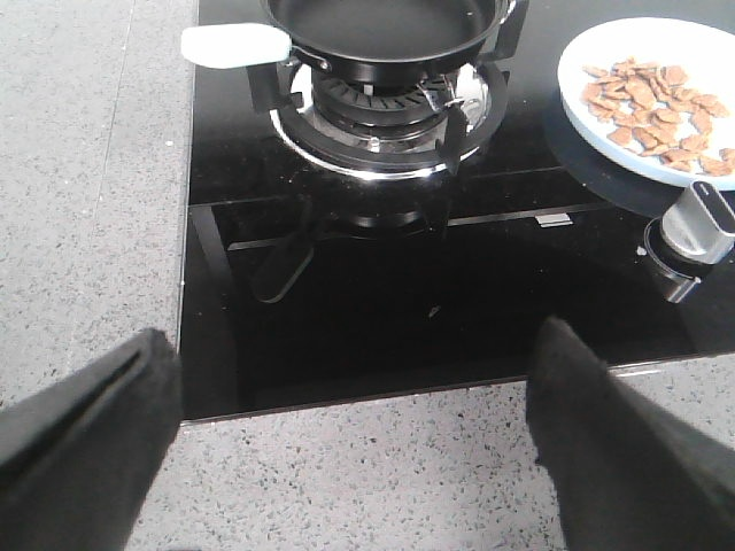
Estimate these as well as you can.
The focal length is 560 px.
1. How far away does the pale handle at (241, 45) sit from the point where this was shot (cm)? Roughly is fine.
29 centimeters
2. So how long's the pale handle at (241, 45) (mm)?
61 millimeters
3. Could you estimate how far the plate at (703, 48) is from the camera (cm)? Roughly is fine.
47 centimeters
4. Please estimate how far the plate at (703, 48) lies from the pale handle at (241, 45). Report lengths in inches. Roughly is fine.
16 inches
